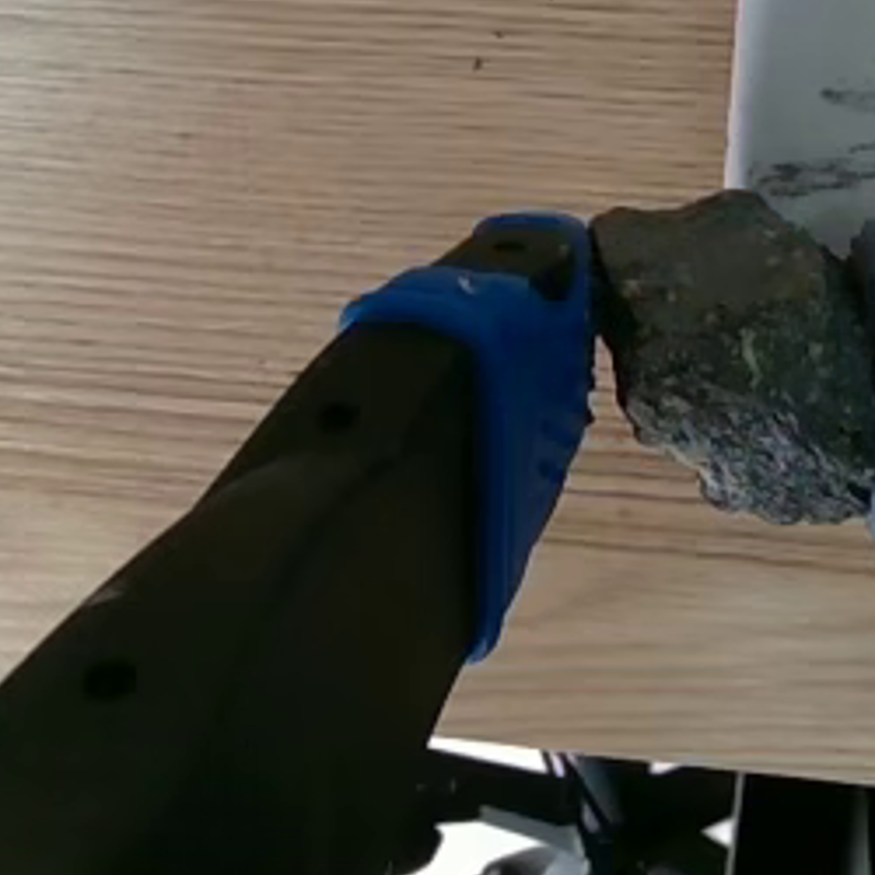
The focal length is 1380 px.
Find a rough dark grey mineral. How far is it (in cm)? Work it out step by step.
Location: (729, 313)
Edges: (713, 198), (764, 516)
Size in the image = sqrt((764 - 713)^2 + (516 - 198)^2) = 322 px
Real size ≈ 3.0 cm
Depth = focal length * real size / size in the image = 1380 * 3.0 / 322 = 12.9 cm
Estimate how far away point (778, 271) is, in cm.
12.4
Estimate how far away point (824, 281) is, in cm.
12.4
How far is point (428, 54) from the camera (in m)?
0.122
